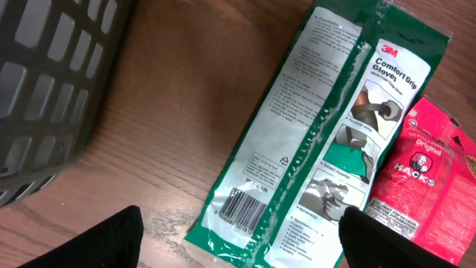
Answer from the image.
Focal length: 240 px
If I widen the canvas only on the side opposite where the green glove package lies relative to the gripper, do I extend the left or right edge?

left

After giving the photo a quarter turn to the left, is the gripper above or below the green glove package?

below

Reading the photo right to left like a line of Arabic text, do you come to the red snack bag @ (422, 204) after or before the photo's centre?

before

